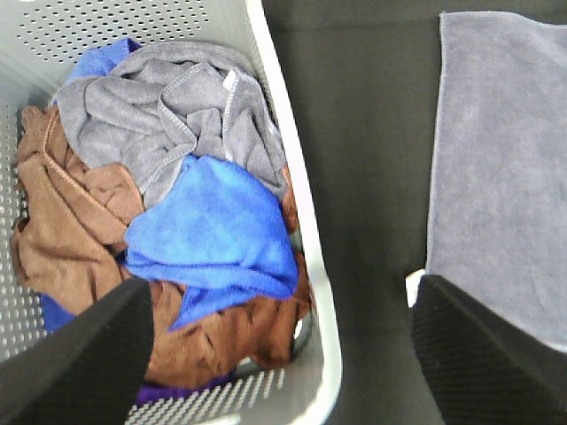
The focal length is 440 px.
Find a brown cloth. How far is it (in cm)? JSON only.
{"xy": [63, 222], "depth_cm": 38.3}
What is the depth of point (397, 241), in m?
0.437
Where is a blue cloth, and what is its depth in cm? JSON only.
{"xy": [213, 229], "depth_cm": 38.0}
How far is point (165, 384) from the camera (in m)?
0.373
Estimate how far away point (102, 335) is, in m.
0.089
